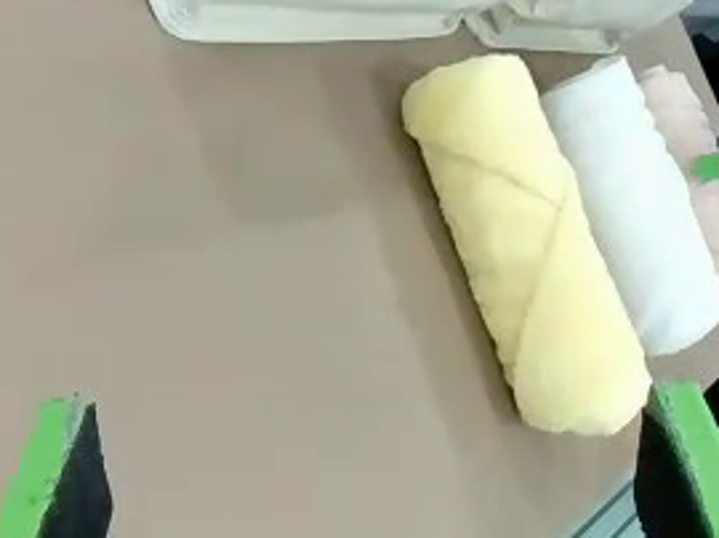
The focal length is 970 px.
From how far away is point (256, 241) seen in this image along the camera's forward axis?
1.460 feet

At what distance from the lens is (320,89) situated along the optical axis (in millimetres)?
518

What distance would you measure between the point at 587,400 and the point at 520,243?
0.094 metres

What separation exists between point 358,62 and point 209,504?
28.6 cm

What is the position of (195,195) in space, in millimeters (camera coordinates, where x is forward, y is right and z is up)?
(423, -72, 32)

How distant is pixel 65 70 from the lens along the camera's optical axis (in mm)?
387

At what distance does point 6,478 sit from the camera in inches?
12.27

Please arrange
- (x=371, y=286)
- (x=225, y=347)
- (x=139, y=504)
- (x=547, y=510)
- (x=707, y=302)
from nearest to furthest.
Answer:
(x=139, y=504) → (x=225, y=347) → (x=371, y=286) → (x=547, y=510) → (x=707, y=302)

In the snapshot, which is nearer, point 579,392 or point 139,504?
point 139,504

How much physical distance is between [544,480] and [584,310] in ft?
0.361

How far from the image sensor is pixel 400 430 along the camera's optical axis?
477mm

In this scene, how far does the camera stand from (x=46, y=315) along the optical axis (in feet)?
1.133

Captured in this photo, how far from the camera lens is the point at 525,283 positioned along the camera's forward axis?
20.73 inches

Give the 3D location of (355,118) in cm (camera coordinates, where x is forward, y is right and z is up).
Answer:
(53.5, -0.2, 8.4)

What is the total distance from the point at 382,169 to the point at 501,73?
0.088 m

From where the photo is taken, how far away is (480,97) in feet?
1.736

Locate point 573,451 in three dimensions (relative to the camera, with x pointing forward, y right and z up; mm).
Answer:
(592, 134, -116)

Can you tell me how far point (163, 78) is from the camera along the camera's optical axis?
43.0cm

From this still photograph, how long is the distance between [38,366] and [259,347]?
113 millimetres

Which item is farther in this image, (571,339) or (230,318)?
(571,339)

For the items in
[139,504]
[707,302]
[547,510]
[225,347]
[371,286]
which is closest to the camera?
[139,504]

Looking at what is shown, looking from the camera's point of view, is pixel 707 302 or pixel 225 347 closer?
pixel 225 347

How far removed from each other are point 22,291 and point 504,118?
293 millimetres
